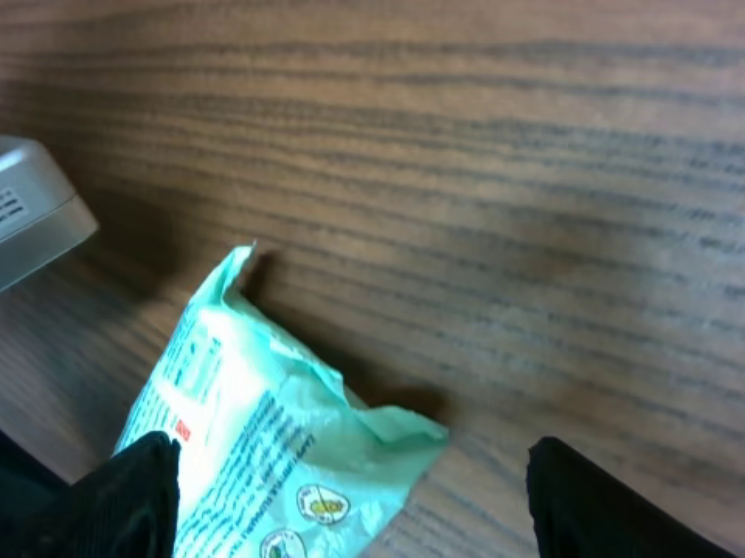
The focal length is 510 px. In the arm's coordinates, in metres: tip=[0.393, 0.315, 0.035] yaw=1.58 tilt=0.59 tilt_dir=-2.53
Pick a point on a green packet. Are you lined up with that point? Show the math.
Green packet: at (304, 464)
Where the gripper would land: (403, 429)
Error right in the image ≈ -0.022 m
Error up in the image ≈ -0.009 m
Image right, in the arm's axes = (cos(yaw), sin(yaw)) = (cos(1.58), sin(1.58)) = (-0.009, 1.000)
Image up, in the arm's axes = (-sin(yaw), cos(yaw)) = (-1.000, -0.009)
Move = error right × image right + error up × image up = -0.022 × (-0.009, 1.000) + (-0.009) × (-1.000, -0.009) = (0.009, -0.022) m
Goal = tip + move = (0.393, 0.315) + (0.009, -0.022) = (0.402, 0.293) m
Length of the move = √(0.009² + (-0.022)²) = 0.024 m
Lined up (within 0.02 m)? 0.024 ≥ 0.02, so no
